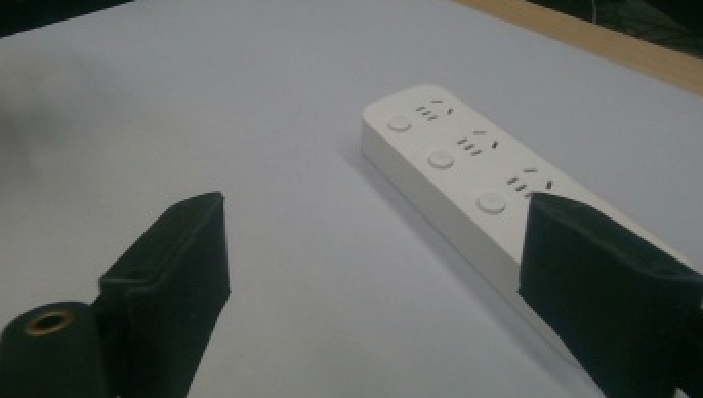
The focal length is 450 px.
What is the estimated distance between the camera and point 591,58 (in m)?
0.400

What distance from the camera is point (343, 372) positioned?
0.694ft

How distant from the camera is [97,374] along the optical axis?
2.00 inches

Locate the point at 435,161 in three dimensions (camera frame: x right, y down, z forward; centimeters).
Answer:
(4.9, -2.2, 26.4)

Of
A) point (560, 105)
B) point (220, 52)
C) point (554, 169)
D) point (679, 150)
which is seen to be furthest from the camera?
point (220, 52)

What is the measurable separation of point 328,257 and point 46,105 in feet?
0.988

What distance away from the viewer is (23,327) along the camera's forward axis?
0.191 feet

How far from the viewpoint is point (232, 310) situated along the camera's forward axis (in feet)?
0.769

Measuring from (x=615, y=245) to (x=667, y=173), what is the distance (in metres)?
0.276

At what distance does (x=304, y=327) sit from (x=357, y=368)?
0.112 ft

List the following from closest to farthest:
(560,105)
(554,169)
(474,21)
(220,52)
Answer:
(554,169) → (560,105) → (220,52) → (474,21)

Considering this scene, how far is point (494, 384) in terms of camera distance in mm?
208

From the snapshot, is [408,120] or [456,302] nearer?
[456,302]

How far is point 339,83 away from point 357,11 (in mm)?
149

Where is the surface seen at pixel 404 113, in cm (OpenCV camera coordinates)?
(3.5, -5.7, 29.9)

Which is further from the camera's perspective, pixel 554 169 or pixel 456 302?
pixel 554 169

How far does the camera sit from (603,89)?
1.206 ft

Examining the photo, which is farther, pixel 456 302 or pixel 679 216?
pixel 679 216

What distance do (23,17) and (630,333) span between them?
2.091ft

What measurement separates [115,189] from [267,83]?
16.0cm

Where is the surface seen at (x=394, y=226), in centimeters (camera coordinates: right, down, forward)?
(2.6, 1.7, 27.4)

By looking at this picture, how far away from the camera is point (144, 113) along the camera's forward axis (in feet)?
1.185

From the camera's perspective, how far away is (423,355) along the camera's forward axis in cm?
21.7
